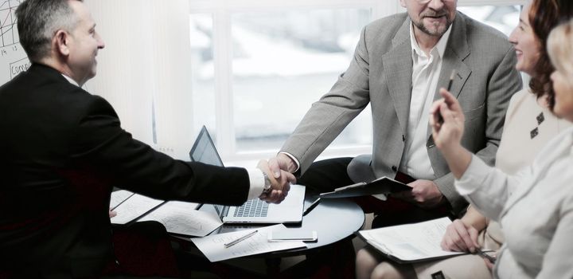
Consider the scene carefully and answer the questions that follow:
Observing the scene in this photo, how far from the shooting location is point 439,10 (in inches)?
88.9

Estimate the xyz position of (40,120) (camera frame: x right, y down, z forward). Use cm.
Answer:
(-63, -5, 155)

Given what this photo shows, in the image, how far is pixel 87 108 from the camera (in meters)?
1.58

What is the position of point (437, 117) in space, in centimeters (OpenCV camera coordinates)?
(36, -5, 146)

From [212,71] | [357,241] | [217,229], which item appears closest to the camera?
[217,229]

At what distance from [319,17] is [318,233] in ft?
6.37

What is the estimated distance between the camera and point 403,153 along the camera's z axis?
7.84 ft

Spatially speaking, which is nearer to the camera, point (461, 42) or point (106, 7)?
point (461, 42)

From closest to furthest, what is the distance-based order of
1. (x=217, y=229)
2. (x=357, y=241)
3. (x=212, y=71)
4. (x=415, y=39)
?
(x=217, y=229) < (x=415, y=39) < (x=357, y=241) < (x=212, y=71)

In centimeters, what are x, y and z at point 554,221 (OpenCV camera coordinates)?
(56, 17, 126)

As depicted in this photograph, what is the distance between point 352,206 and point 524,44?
0.85 meters

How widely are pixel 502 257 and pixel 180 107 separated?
2.18 meters

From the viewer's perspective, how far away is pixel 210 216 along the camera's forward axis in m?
2.15

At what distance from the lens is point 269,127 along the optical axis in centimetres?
378

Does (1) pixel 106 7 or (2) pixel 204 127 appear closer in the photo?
(2) pixel 204 127

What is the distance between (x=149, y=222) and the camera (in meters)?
2.04

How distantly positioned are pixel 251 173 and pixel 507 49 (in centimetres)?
107

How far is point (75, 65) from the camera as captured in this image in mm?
1720

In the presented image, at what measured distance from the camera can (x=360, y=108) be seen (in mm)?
2545

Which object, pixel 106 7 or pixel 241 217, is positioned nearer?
pixel 241 217

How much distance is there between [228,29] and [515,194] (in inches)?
92.7

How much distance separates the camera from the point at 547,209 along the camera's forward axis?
1.26 metres

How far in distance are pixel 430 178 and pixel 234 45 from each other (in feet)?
5.52
